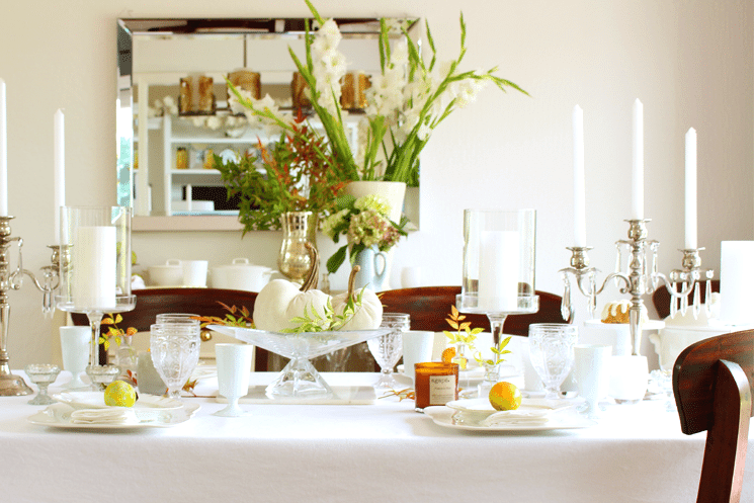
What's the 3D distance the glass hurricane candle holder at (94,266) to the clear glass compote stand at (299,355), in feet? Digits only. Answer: 1.4
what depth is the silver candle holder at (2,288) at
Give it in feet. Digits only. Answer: 7.9
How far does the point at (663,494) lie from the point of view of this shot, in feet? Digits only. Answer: 6.1
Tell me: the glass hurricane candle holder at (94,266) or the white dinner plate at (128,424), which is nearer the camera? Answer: white dinner plate
